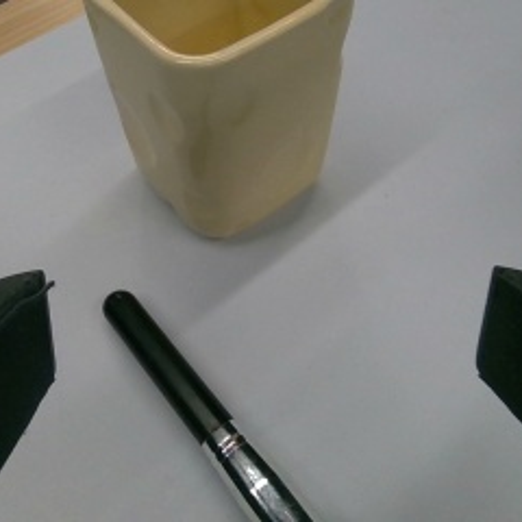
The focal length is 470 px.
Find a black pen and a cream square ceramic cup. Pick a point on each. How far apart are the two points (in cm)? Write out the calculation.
Black pen: at (264, 496), depth: about 16.6 cm
Cream square ceramic cup: at (222, 66), depth: about 14.3 cm
Gap across the image: about 14.4 cm
Depth gap = 16.6 - 14.3 = 2.3 cm
Total distance = sqrt(gap across the image^2 + depth gap^2) = sqrt(14.4^2 + 2.3^2) = 14.6 cm
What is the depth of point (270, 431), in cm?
19.1
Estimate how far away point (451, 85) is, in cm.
28.1
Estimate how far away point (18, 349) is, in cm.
8.0
